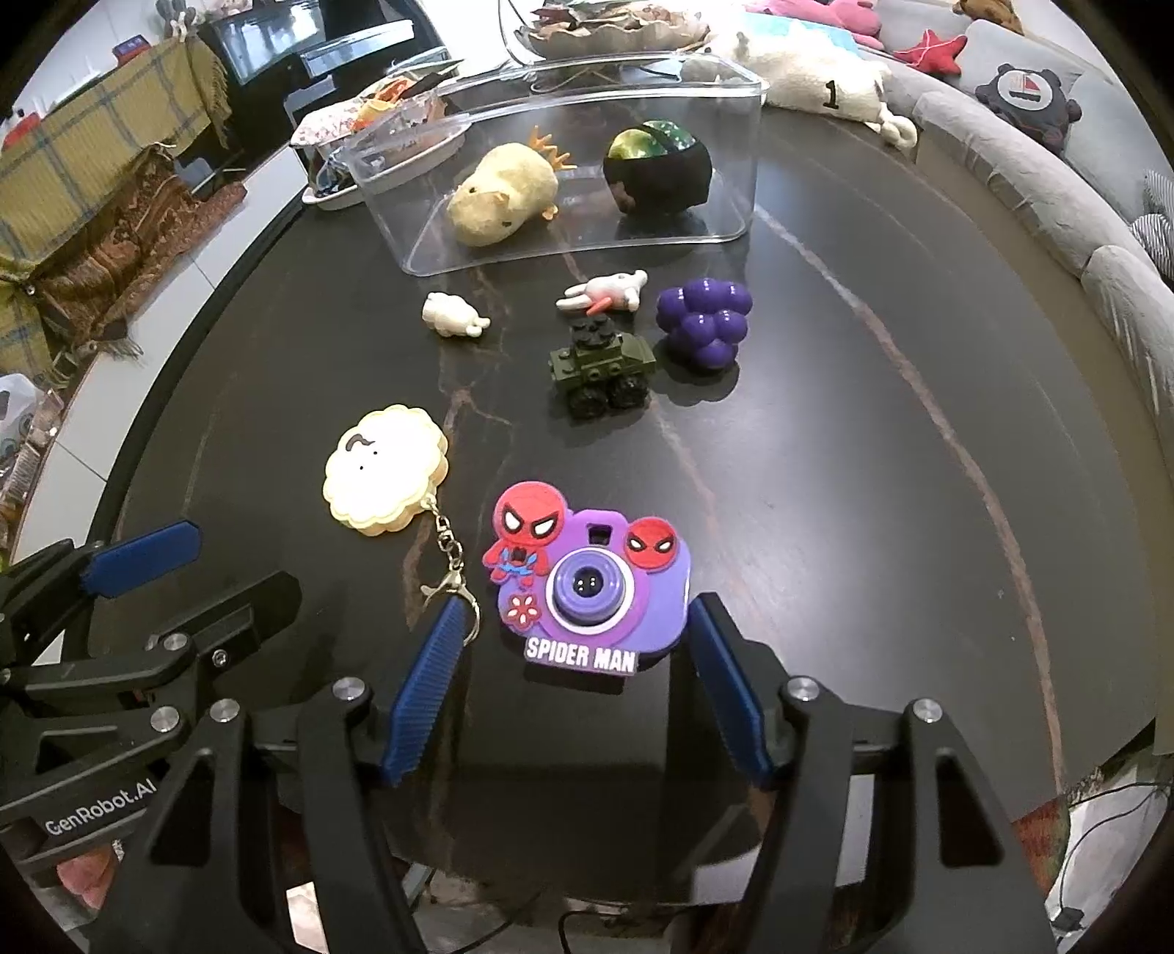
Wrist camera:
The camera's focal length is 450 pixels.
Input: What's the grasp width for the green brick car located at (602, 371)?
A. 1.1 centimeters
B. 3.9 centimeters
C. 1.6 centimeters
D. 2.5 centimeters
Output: B. 3.9 centimeters
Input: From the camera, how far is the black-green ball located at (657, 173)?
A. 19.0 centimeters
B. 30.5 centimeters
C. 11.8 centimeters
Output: A. 19.0 centimeters
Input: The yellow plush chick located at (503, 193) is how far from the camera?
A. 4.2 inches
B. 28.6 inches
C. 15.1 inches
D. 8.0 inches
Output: D. 8.0 inches
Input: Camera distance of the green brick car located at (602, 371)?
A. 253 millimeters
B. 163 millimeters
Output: B. 163 millimeters
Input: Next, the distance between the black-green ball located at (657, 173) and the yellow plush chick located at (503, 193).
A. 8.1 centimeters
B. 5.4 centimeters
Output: A. 8.1 centimeters
